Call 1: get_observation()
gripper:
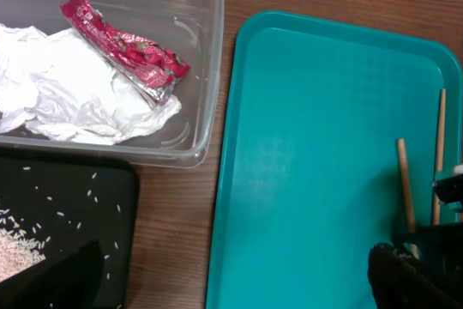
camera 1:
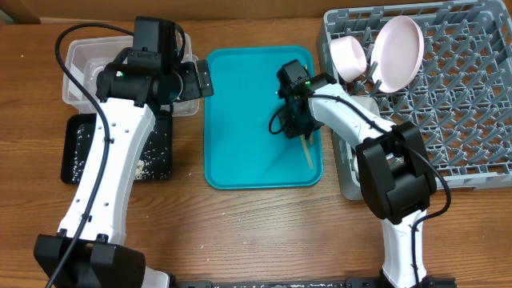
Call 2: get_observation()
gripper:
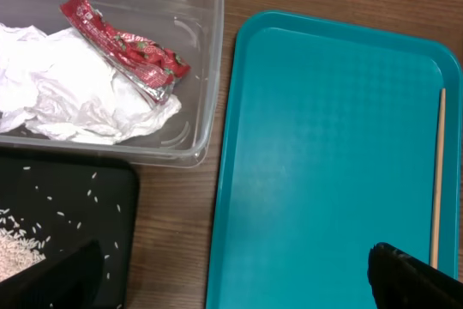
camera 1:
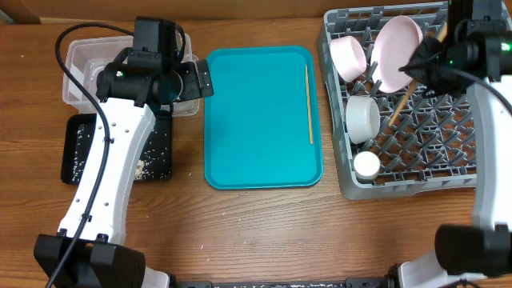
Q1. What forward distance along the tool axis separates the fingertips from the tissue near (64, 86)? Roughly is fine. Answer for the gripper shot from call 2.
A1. around 213 mm

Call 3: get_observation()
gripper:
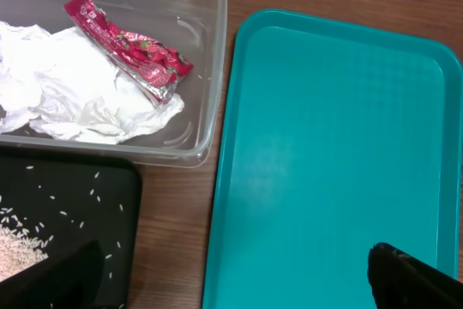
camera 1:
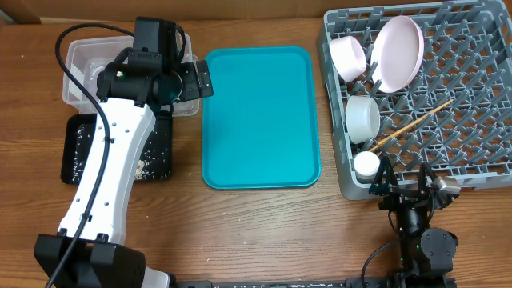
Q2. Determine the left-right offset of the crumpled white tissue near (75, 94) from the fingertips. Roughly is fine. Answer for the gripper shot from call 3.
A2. left by 165 mm

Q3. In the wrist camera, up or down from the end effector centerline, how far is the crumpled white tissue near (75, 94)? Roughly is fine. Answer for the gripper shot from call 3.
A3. up by 4 mm

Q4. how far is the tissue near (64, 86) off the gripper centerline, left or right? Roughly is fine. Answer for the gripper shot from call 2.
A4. left by 176 mm

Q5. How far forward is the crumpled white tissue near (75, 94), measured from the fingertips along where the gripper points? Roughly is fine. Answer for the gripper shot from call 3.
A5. around 209 mm

